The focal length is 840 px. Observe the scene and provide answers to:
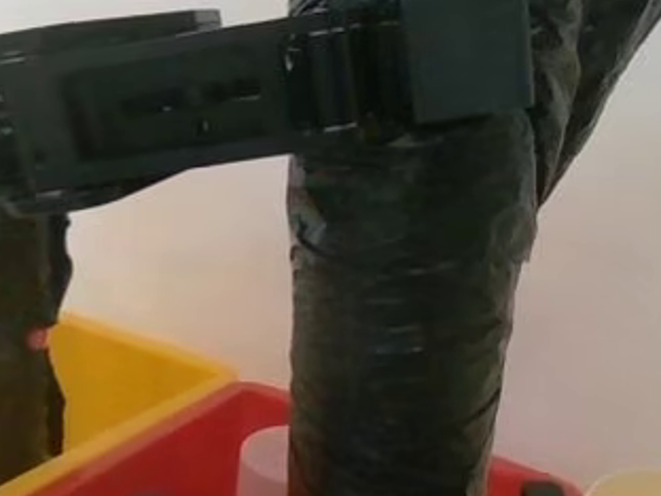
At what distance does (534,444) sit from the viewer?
44.7 centimetres

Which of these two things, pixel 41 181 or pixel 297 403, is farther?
pixel 297 403

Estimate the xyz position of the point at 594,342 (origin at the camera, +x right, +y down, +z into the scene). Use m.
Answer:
(0.135, 0.049, 0.425)

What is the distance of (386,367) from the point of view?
0.14m

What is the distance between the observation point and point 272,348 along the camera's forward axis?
0.51 meters

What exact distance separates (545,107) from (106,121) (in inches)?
2.74

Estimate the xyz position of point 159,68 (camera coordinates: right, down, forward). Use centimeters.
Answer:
(-2.4, -2.5, 12.0)

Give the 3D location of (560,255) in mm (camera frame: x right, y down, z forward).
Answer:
(116, 4, 426)

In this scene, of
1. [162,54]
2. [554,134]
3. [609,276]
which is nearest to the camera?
[162,54]

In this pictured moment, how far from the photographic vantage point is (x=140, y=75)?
0.12 m

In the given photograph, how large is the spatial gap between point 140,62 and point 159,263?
0.43 meters

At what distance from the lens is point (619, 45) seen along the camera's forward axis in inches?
5.86

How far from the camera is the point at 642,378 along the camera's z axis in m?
0.42

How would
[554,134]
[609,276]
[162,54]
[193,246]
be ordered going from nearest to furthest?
[162,54]
[554,134]
[609,276]
[193,246]

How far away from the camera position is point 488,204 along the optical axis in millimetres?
137

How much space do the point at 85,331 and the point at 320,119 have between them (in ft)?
1.25

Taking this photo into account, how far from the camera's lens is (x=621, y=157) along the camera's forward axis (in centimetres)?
40.6

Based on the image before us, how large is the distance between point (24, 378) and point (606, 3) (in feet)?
1.09

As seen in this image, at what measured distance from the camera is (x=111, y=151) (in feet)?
0.40

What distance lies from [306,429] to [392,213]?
0.05 m

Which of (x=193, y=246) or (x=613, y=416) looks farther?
(x=193, y=246)

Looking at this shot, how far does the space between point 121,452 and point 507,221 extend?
0.25 meters
